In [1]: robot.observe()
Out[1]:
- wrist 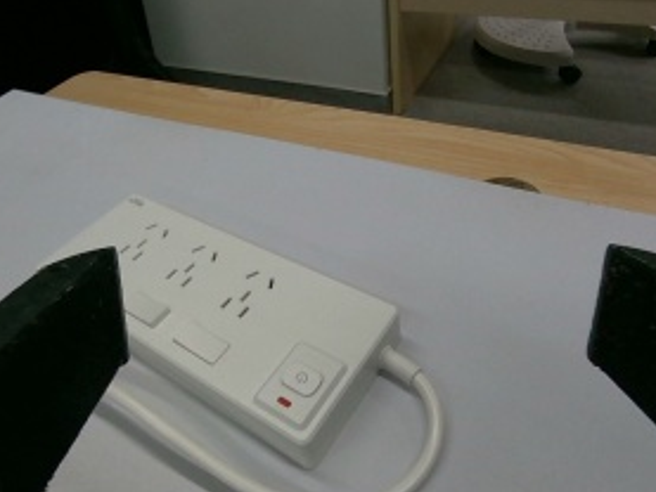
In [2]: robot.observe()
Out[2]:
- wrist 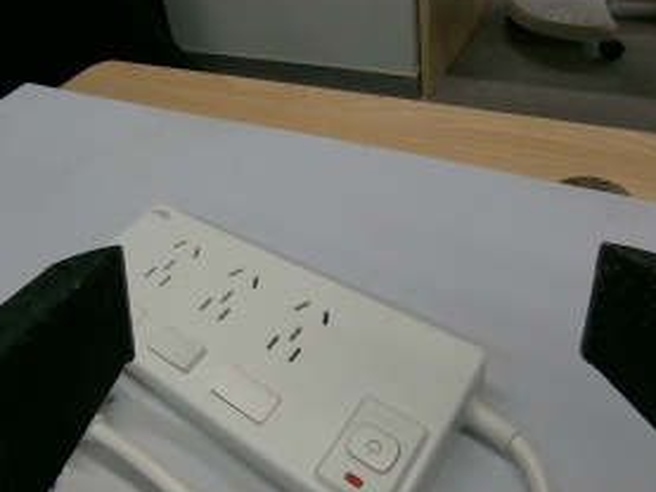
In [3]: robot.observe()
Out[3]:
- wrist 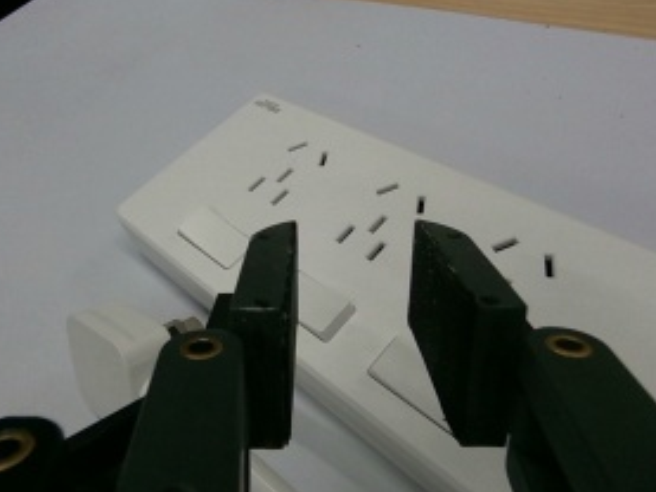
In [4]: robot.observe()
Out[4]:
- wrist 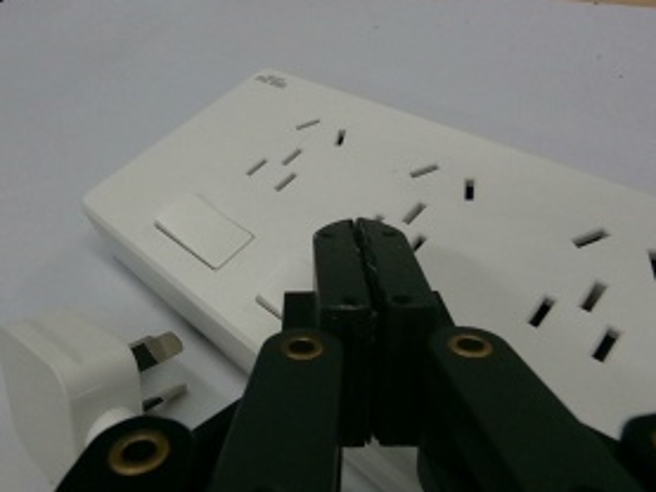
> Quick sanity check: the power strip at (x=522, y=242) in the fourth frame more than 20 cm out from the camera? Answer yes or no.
no
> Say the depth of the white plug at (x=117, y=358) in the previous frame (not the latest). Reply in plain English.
About 14.3 cm.
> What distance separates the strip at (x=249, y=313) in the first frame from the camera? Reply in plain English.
Depth: 27.3 cm.
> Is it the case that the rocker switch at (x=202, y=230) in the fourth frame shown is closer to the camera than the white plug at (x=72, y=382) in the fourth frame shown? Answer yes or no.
no
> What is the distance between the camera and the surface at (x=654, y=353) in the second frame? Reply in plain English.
That's 8.3 cm.
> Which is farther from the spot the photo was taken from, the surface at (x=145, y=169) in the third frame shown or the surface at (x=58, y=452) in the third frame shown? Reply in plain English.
That's the surface at (x=145, y=169) in the third frame shown.
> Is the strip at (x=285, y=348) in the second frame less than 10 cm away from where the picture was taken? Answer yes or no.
no
